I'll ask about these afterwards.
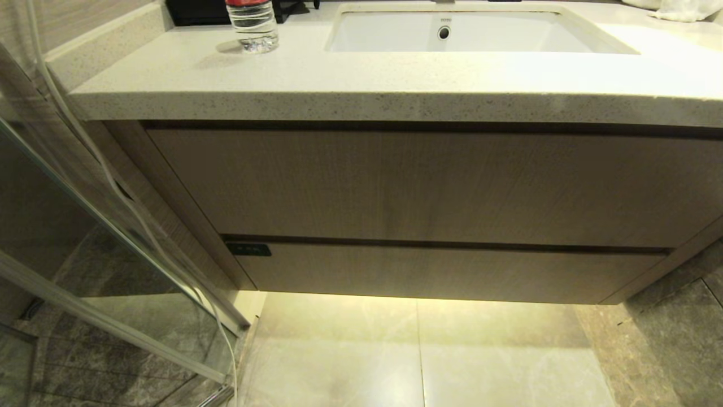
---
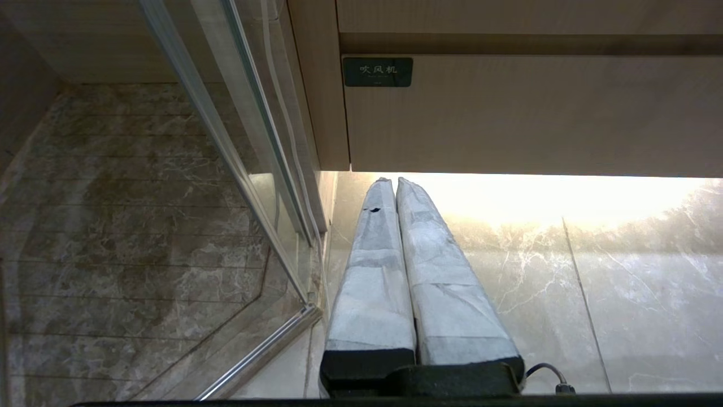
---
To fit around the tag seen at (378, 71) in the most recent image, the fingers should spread 4.3 centimeters.
